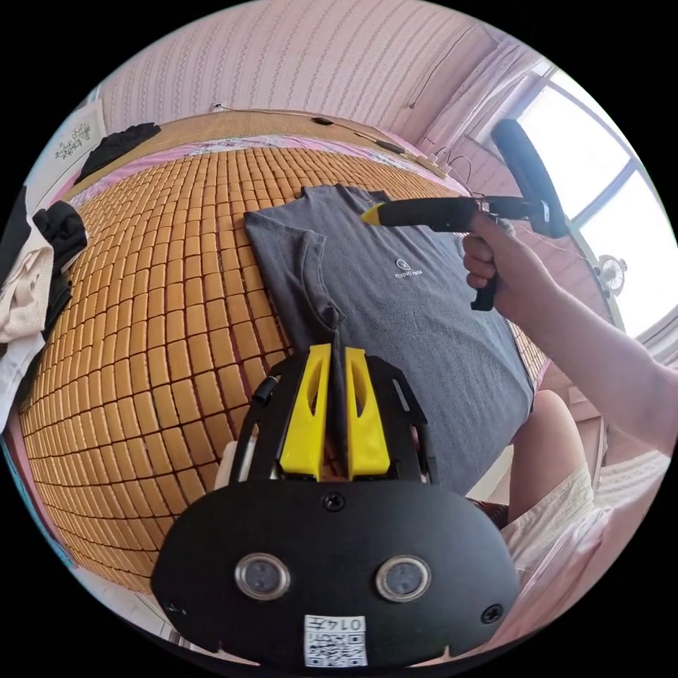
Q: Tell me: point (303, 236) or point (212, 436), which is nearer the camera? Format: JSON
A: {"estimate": "point (212, 436)"}
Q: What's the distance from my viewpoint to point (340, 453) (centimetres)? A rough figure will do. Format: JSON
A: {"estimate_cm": 21}
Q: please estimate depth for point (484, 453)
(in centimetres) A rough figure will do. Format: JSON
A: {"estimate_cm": 28}
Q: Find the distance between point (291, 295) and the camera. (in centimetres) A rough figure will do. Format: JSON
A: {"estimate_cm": 26}
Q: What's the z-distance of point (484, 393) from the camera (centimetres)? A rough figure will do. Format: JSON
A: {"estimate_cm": 32}
